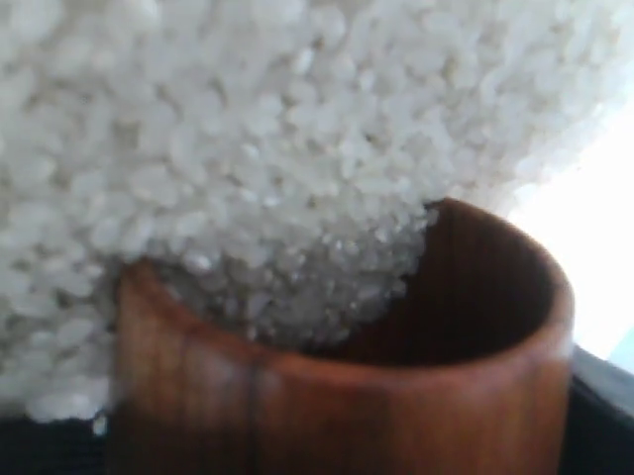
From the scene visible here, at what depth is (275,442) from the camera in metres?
0.057

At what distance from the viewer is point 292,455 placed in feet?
0.189

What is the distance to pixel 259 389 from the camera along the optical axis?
0.184ft

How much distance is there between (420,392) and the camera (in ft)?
0.183

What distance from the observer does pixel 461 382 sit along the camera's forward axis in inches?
2.27

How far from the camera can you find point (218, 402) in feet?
0.192

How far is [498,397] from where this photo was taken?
60mm

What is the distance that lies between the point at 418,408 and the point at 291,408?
0.014 metres

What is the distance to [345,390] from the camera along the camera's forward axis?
0.055 m

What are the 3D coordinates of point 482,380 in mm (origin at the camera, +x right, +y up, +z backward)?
(20, -20, -59)

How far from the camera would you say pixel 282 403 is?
2.20 inches

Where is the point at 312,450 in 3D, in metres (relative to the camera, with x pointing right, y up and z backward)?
(0.000, -0.027, -0.057)

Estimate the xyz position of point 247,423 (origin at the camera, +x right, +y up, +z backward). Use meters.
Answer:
(-0.008, -0.024, -0.058)
